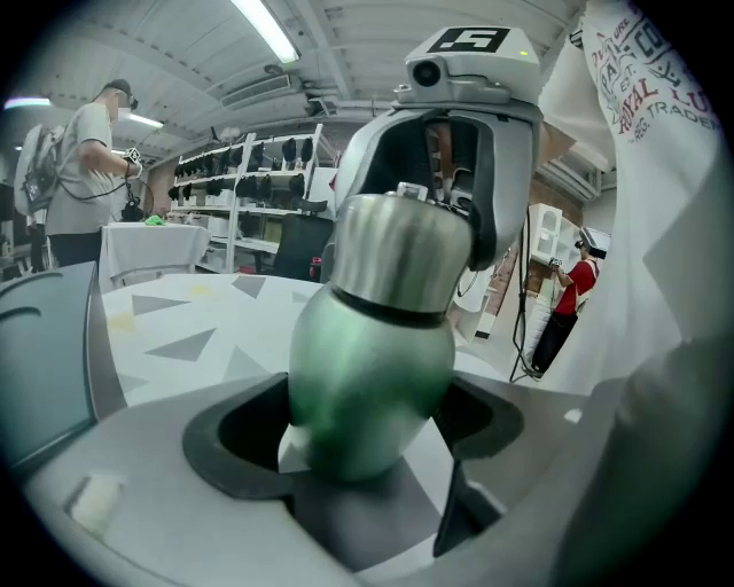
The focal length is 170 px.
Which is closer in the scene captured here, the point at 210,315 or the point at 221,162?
the point at 210,315

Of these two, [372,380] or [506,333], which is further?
[506,333]

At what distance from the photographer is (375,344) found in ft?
0.224

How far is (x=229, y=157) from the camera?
1564 millimetres

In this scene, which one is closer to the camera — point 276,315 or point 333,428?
point 333,428

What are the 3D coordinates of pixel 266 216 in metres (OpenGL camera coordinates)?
(-1.232, 0.958, -1.981)

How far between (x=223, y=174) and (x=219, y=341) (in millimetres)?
2828

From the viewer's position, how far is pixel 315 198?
1.594 meters

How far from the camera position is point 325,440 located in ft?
0.250

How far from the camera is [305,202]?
4.925ft

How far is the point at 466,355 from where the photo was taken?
23.0 centimetres

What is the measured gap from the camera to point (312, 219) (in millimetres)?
1531

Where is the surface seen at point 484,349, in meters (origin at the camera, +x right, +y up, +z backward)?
(1.509, -0.732, -1.792)

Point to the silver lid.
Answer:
[401,255]

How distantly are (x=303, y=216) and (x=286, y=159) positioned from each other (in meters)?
0.733

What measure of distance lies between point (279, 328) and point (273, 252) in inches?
73.59

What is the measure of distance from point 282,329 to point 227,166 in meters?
2.855

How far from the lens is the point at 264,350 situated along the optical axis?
0.503 ft
